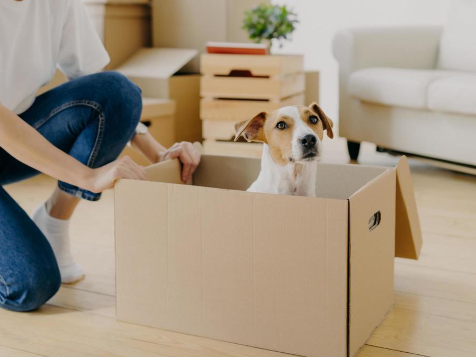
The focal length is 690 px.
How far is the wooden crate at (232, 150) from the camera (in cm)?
324.2
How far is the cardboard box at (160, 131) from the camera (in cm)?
307.0
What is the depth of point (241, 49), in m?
3.164
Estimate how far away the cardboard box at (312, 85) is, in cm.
370.3
